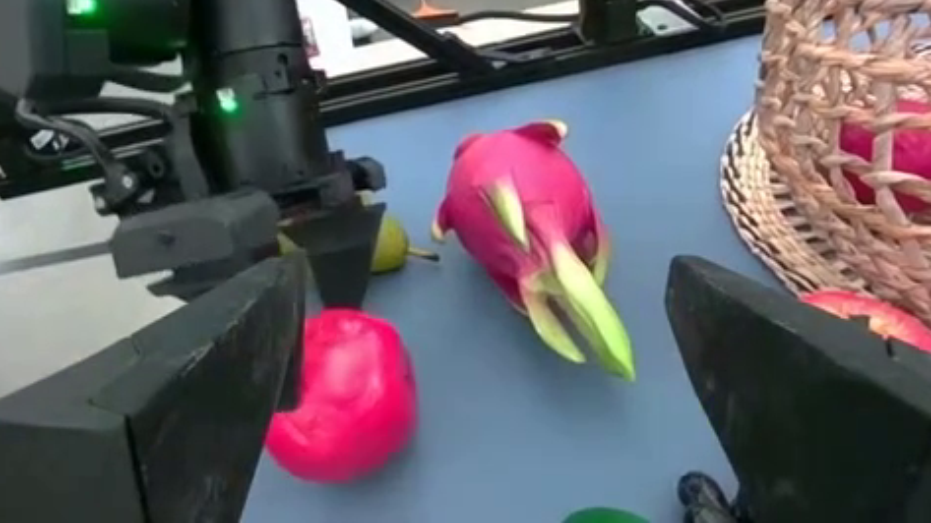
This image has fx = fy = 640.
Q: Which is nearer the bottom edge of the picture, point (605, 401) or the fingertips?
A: point (605, 401)
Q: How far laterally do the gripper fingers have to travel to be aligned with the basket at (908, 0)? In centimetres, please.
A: 16.5 centimetres right
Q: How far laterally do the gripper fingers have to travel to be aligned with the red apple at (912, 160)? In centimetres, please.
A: 19.4 centimetres right
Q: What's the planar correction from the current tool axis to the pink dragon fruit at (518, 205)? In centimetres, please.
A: 4.2 centimetres right, 7.9 centimetres down
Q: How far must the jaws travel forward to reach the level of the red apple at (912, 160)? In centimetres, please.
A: approximately 15.1 centimetres
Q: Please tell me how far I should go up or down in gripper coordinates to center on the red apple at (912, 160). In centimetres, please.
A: 3.1 centimetres down
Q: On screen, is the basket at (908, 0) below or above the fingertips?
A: above
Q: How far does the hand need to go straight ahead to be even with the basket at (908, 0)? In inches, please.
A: approximately 5.5 inches
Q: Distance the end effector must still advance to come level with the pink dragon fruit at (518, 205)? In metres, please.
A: approximately 0.214 metres
